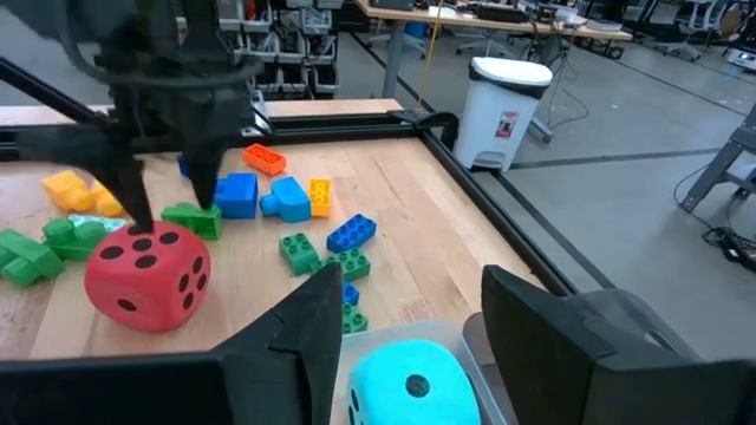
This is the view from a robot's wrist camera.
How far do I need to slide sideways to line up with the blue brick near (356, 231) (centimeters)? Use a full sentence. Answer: The lateral offset of the blue brick near (356, 231) from the gripper fingertips is 4.1 centimeters to the left.
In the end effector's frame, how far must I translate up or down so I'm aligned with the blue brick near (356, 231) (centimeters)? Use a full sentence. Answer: The up/down move of the end effector in its own frame that lines it up with the blue brick near (356, 231) is 13.4 centimeters down.
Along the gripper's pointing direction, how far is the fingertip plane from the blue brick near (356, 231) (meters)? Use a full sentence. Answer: The blue brick near (356, 231) lies ahead of the gripper tips, along the gripper axis, by 0.348 meters.
